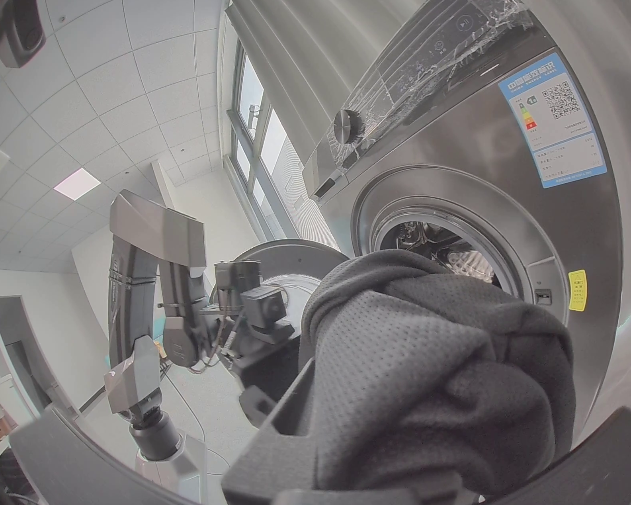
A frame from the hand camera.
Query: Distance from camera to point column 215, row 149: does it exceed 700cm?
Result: No
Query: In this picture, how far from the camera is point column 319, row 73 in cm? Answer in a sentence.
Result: The z-distance from the camera to point column 319, row 73 is 77.9cm.
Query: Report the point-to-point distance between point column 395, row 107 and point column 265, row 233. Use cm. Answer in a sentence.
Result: The estimated distance from point column 265, row 233 to point column 395, row 107 is 386.6cm.
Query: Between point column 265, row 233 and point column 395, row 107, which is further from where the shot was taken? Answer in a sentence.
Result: As for point column 395, row 107 and point column 265, row 233, the farther away is point column 265, row 233.
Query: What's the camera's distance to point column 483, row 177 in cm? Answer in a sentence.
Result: The z-distance from the camera to point column 483, row 177 is 17.4cm.
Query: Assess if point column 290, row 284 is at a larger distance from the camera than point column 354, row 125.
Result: Yes
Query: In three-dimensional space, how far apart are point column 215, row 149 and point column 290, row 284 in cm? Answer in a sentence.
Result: Measured in 3D, the distance from point column 215, row 149 to point column 290, row 284 is 386.3cm.
